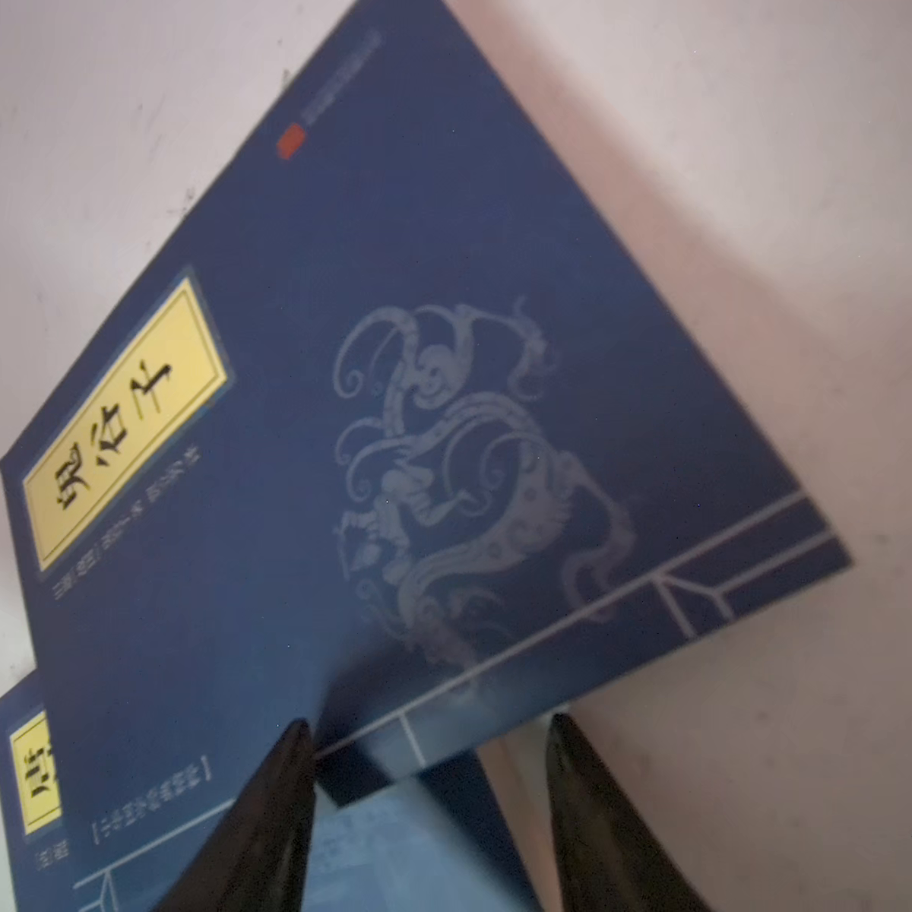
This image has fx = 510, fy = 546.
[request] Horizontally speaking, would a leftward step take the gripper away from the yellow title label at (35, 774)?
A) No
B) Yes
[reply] A
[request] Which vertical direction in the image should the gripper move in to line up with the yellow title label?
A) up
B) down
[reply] B
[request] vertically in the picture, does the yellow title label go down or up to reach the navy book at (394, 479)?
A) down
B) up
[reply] B
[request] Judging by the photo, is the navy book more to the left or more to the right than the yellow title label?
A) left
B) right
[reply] B
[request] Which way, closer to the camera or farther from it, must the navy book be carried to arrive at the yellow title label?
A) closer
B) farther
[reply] B
